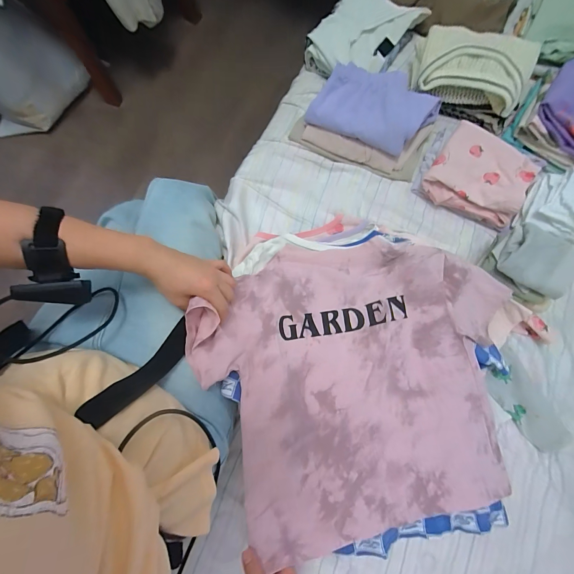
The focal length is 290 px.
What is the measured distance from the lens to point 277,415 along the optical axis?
0.417 m

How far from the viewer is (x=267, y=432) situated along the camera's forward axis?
1.361 feet

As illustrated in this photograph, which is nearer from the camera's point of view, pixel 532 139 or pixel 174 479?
pixel 174 479

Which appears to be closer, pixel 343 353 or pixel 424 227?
pixel 343 353

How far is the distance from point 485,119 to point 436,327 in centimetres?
43.9

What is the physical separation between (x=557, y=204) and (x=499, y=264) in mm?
156

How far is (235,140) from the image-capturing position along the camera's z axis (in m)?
1.309

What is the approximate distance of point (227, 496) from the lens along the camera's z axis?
45.8cm

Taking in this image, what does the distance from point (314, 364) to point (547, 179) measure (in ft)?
1.781

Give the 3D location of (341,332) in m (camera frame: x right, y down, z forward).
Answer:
(0.091, 0.076, 0.488)

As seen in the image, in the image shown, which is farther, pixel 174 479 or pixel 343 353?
pixel 343 353

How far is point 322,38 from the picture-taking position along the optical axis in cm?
63.0

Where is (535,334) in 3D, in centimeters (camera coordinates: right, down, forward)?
(43.7, 8.4, 51.2)

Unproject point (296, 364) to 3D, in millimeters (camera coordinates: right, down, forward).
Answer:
(16, 125, 469)

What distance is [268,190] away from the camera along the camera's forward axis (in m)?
0.579

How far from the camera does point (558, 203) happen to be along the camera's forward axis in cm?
49.5

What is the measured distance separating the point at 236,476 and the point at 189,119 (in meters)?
1.288

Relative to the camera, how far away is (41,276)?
1.070 ft

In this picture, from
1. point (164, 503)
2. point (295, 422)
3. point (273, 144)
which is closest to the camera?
point (164, 503)

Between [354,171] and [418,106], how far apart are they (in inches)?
5.96

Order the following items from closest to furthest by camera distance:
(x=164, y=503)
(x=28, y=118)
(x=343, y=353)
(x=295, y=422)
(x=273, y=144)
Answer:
(x=164, y=503) < (x=295, y=422) < (x=343, y=353) < (x=273, y=144) < (x=28, y=118)

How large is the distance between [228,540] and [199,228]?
1.627ft

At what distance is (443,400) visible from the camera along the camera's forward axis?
0.464 meters
